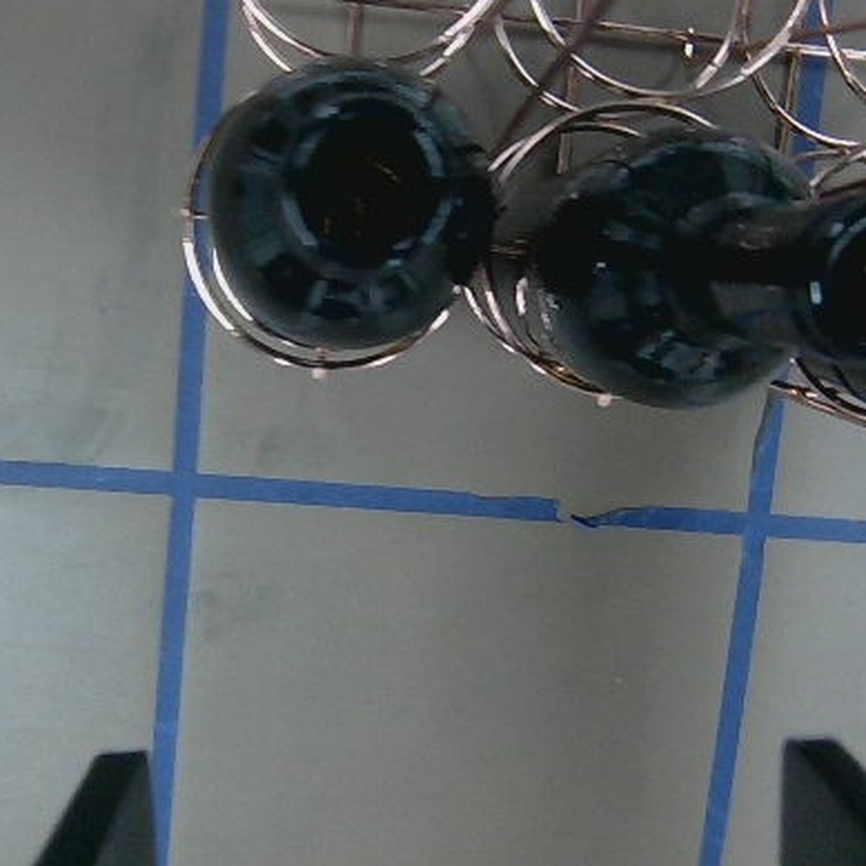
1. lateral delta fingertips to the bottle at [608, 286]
0.042m right.
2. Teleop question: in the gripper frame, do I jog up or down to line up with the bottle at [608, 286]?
Up.
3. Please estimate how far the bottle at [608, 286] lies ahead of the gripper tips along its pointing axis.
0.094m.
